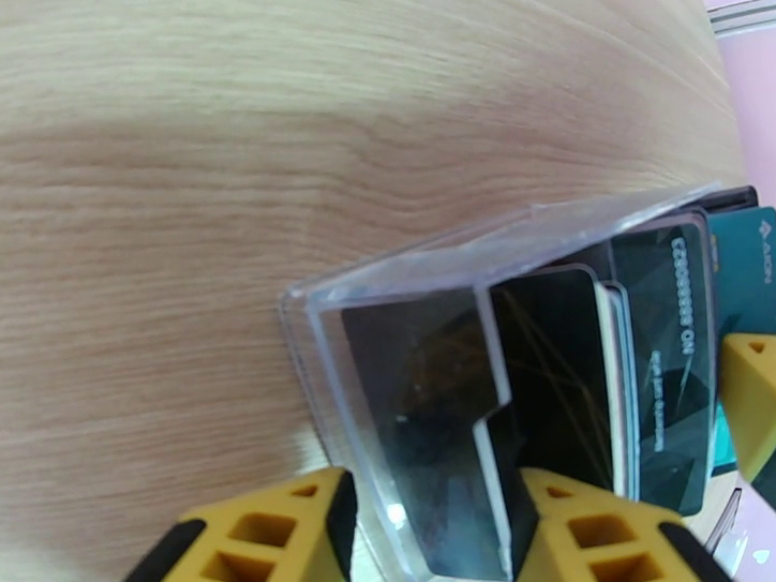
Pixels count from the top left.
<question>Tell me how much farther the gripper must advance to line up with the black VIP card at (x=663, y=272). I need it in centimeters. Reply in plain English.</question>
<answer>Still 2.0 cm.</answer>
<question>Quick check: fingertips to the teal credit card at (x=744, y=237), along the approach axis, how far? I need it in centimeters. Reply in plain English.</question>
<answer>Around 3.6 cm forward.</answer>
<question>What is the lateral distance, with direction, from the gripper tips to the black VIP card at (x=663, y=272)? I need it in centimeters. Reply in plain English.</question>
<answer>5.0 cm to the right, roughly.</answer>
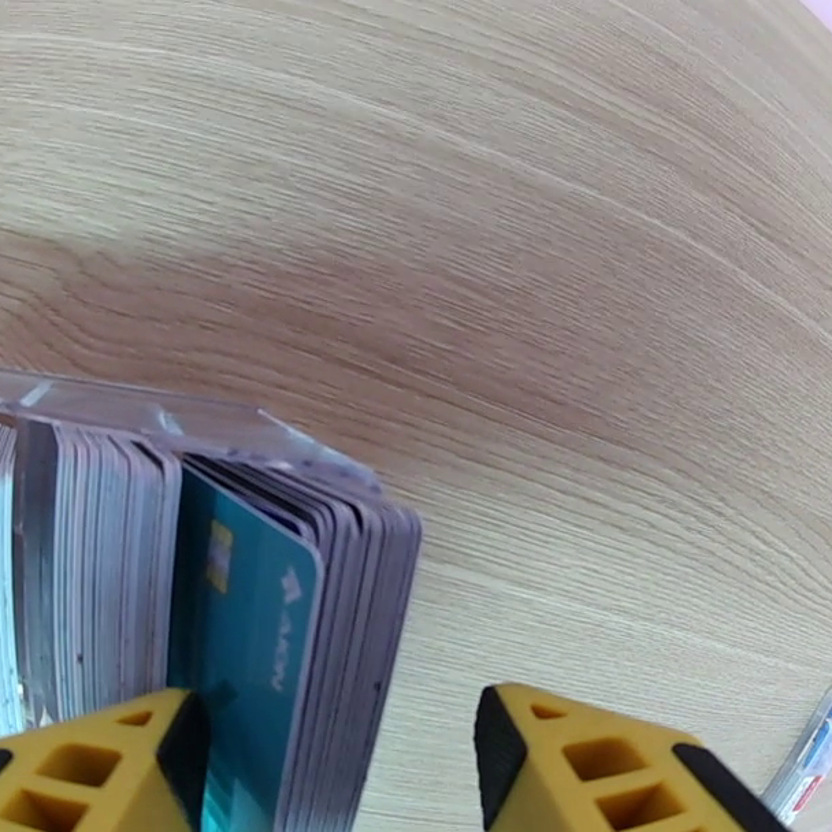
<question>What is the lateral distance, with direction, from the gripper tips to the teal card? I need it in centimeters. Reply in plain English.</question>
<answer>1.5 cm to the left, roughly.</answer>
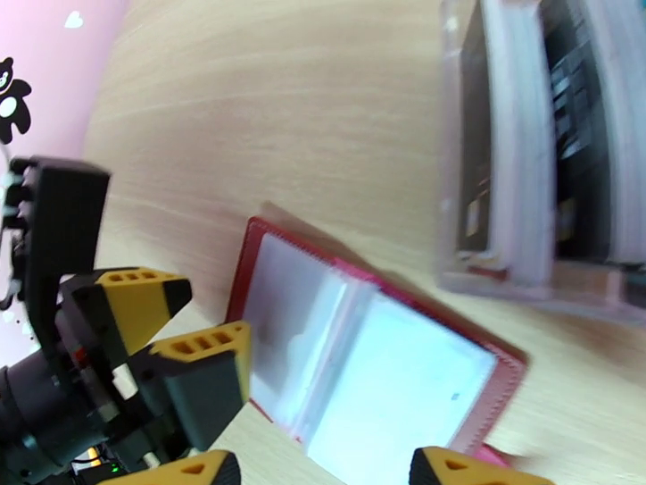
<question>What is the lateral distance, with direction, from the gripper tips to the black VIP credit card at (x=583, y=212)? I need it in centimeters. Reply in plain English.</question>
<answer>6.0 cm to the right, roughly.</answer>
